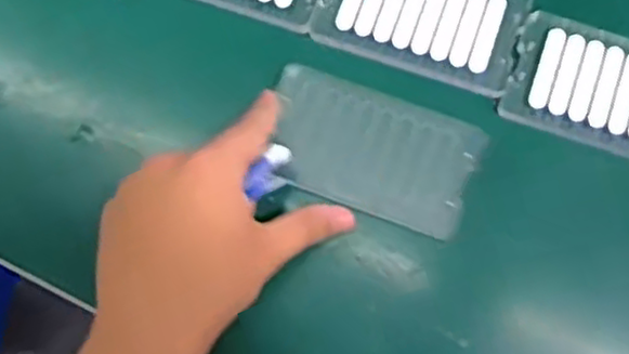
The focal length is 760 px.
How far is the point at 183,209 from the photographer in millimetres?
375

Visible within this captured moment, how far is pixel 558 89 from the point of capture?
43.3 centimetres

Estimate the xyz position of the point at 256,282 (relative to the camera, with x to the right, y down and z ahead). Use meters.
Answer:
(-0.029, 0.052, 0.384)

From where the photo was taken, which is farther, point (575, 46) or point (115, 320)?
point (575, 46)

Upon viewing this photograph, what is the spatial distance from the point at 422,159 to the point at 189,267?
14.5 cm

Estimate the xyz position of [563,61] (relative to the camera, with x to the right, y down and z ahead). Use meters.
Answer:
(0.148, -0.069, 0.436)

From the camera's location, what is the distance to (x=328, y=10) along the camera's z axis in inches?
18.03

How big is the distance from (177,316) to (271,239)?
61 mm

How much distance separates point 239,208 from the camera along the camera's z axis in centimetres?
37.9

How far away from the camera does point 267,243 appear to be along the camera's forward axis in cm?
39.6

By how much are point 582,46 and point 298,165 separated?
18.3 centimetres

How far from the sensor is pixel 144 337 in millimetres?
369

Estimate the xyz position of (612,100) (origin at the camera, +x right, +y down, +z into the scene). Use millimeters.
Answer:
(174, -45, 430)

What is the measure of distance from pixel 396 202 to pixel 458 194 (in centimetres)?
3.6

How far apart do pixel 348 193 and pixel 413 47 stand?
0.318 feet

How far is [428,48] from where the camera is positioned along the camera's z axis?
44.5 centimetres

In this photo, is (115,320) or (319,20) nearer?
(115,320)

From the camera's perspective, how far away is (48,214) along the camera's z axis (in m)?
0.459

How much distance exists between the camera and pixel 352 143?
434 millimetres

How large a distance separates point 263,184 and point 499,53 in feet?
0.533
